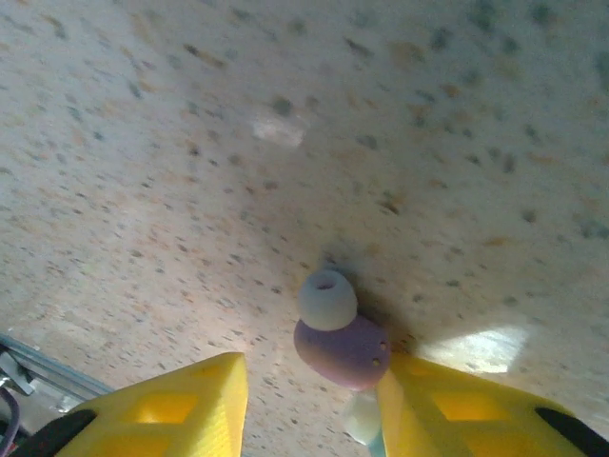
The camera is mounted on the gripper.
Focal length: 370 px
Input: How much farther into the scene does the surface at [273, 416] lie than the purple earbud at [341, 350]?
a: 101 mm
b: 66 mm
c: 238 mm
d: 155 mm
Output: b: 66 mm
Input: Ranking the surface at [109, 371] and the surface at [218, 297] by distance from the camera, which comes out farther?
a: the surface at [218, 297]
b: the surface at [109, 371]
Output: b: the surface at [109, 371]
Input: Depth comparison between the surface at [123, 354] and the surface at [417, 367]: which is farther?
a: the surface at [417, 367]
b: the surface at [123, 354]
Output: b: the surface at [123, 354]
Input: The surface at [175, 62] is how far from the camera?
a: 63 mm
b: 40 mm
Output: a: 63 mm
